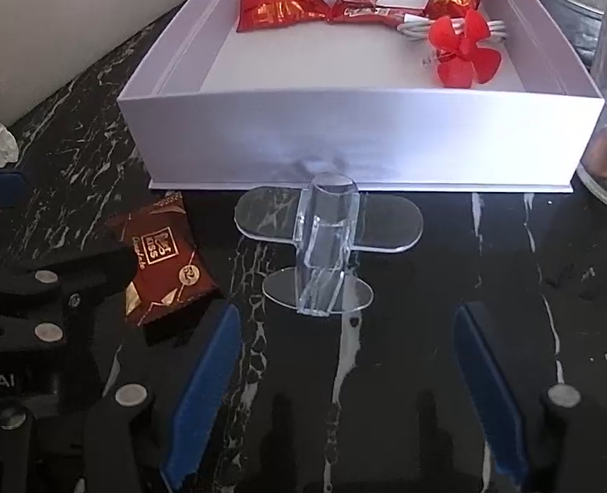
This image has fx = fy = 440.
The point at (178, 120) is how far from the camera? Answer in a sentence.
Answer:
It's 18.4 cm away.
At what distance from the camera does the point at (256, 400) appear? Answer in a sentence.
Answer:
The depth is 15.8 cm.
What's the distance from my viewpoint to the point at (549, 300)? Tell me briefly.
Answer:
Close to 16.4 cm.
